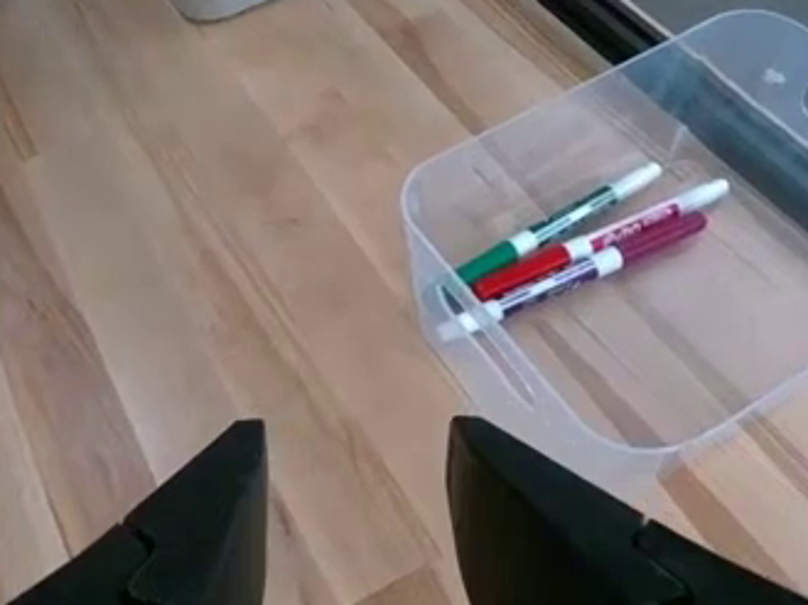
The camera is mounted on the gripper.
Q: Determine whether the green marker at <539, 234> is within 0.15m of the end-effector fingertips.
A: no
